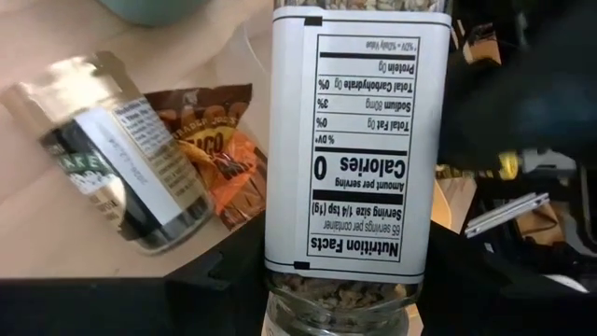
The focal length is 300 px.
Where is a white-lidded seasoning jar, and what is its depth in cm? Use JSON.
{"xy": [359, 57], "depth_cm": 6.9}
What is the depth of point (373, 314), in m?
0.079
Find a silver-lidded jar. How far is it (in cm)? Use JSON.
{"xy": [79, 105], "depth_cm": 14.7}
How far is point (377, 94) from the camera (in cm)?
7.0
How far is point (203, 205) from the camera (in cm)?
19.0
